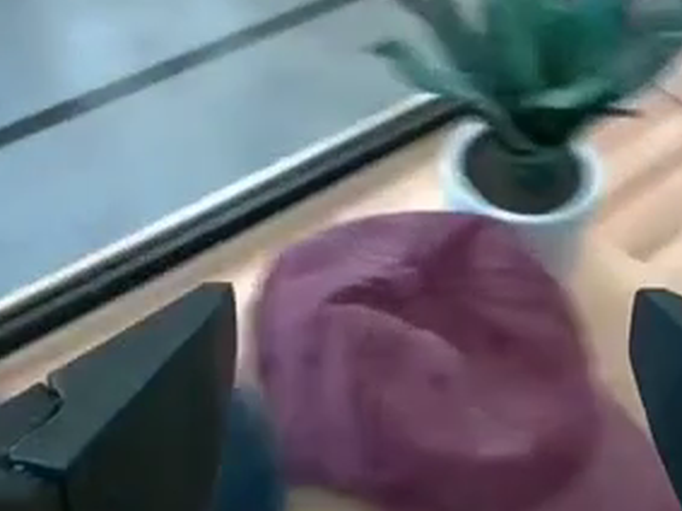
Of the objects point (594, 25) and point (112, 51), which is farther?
point (112, 51)

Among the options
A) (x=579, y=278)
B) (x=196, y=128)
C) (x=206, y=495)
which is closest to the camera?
(x=206, y=495)

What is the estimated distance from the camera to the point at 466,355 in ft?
1.35

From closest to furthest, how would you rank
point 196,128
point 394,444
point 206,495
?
1. point 206,495
2. point 394,444
3. point 196,128

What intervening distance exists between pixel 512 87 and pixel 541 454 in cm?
18.3

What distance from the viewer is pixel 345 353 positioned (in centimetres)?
38.4

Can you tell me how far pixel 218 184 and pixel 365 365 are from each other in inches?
60.73

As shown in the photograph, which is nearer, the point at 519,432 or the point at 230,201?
the point at 519,432

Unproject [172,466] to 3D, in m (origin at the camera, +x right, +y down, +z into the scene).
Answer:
(-0.017, 0.022, 0.084)

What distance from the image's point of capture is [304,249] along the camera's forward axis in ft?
1.48

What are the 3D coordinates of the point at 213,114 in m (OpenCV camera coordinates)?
(-0.333, -0.372, 2.048)

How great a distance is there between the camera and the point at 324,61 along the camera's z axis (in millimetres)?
2185

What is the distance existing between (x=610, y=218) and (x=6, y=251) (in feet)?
5.06

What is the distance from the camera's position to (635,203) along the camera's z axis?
0.55 m

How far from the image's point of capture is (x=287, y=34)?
7.464 feet

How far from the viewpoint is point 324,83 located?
6.956 feet

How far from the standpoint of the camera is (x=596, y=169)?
471mm

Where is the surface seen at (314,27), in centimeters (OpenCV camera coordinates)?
(-7.8, -68.0, 229.1)

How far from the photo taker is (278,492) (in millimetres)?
417

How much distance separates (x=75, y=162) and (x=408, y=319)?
1700 mm

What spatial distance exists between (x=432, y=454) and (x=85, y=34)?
221.3 cm

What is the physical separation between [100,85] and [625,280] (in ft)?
6.24

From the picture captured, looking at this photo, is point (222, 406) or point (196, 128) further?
point (196, 128)
